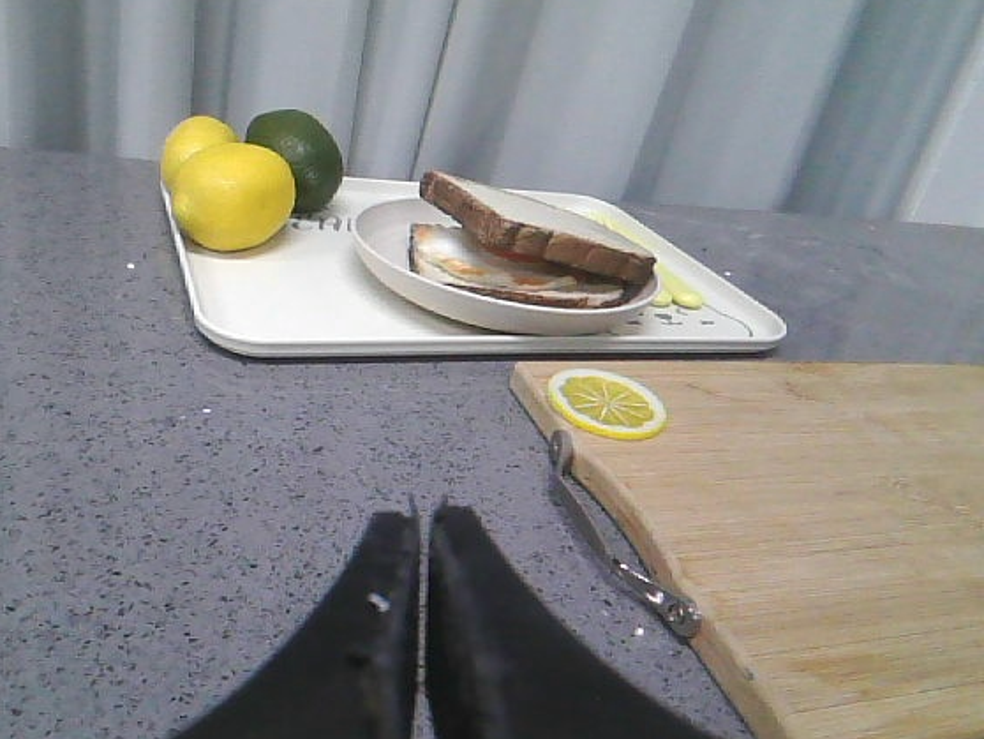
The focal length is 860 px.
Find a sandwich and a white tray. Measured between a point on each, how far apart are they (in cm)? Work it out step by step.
Sandwich: at (515, 246), depth ≈ 48.3 cm
White tray: at (297, 297), depth ≈ 49.9 cm
Difference in the image plane ≈ 12.8 cm
Depth difference = 49.9 - 48.3 = 1.6 cm
Total distance = √(difference in the image plane² + depth difference²) = √(12.8² + 1.6²) = 12.9 cm
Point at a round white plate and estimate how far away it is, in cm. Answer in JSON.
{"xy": [381, 226], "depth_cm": 58.8}
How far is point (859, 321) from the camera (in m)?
0.629
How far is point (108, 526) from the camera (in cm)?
31.0
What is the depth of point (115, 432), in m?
0.358
